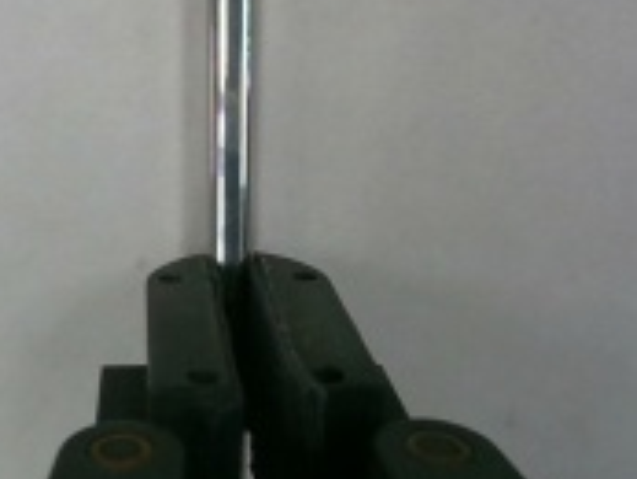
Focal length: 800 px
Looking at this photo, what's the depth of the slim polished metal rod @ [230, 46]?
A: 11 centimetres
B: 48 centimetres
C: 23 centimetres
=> A
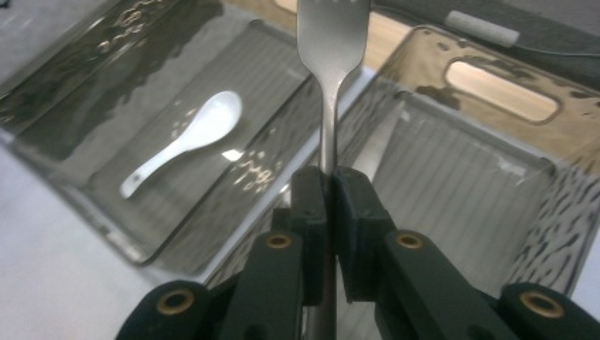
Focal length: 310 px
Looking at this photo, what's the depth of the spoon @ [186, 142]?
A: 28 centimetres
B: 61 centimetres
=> A
